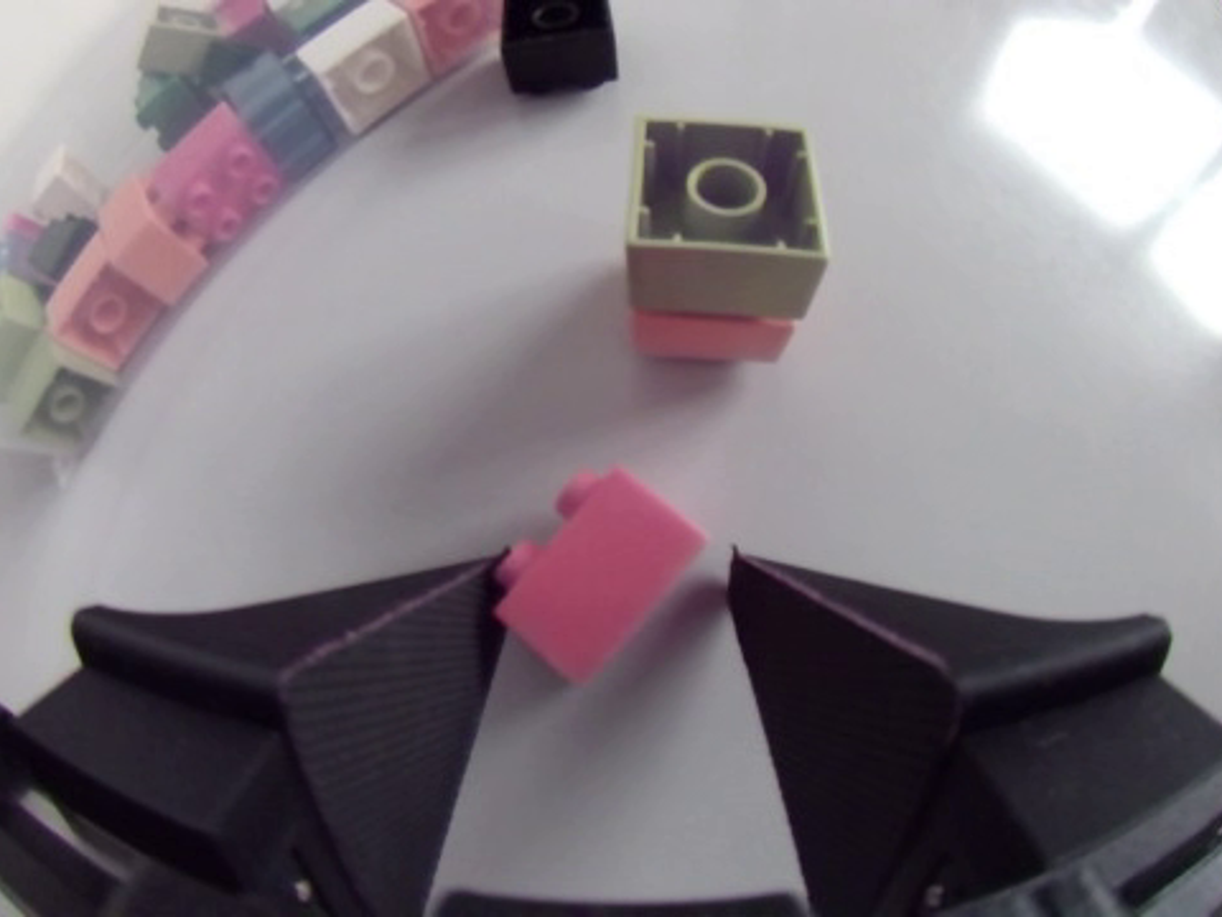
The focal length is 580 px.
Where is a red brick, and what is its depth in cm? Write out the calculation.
Location: (596, 574)
Edges: (528, 645), (656, 494)
Size in the image = sqrt((656 - 528)**2 + (645 - 494)**2) = 198 px
Actual size ~ 3.3 cm
Depth = focal length * actual size / size in the image = 580 * 3.3 / 198 = 9.7 cm
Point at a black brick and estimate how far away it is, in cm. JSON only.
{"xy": [556, 39], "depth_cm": 13.2}
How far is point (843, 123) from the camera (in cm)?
14.5
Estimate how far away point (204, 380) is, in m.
0.136
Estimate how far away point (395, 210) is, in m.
0.145
